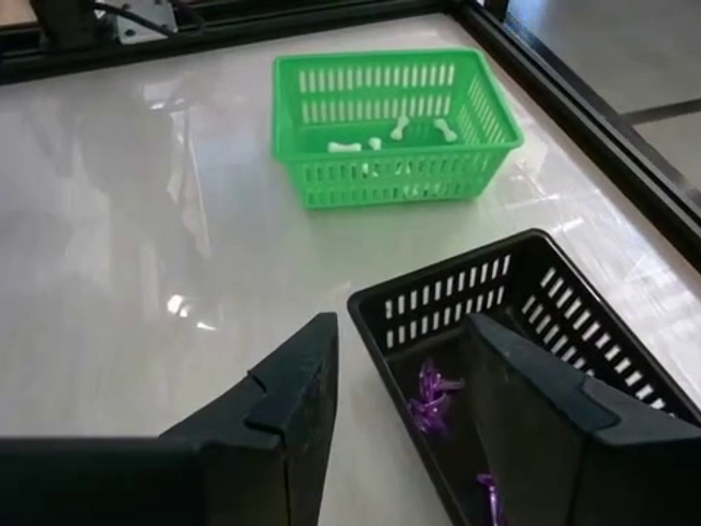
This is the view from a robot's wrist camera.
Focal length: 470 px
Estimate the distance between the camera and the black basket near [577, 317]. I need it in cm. 22.8 cm.
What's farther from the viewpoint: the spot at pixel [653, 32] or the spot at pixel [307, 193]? The spot at pixel [653, 32] is deeper.
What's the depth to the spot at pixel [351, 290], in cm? About 28.8 cm from the camera.
